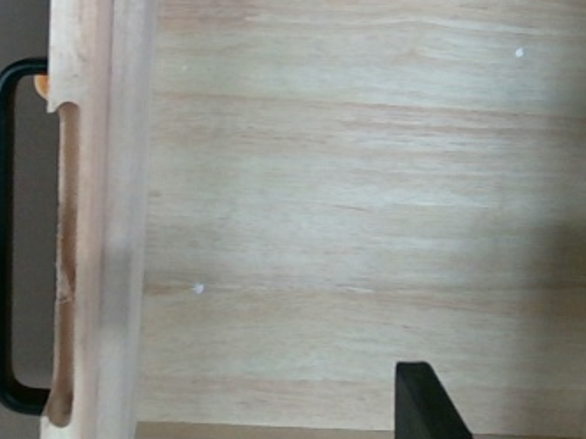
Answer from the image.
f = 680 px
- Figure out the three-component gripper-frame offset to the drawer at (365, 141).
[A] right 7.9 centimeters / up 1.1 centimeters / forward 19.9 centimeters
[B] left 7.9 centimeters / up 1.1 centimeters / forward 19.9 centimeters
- [A] right 7.9 centimeters / up 1.1 centimeters / forward 19.9 centimeters
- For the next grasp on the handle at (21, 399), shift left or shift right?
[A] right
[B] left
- [B] left
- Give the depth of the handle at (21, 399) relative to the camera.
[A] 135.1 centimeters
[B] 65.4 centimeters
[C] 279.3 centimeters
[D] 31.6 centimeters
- [D] 31.6 centimeters
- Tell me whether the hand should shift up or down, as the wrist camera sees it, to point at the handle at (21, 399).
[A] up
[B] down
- [B] down
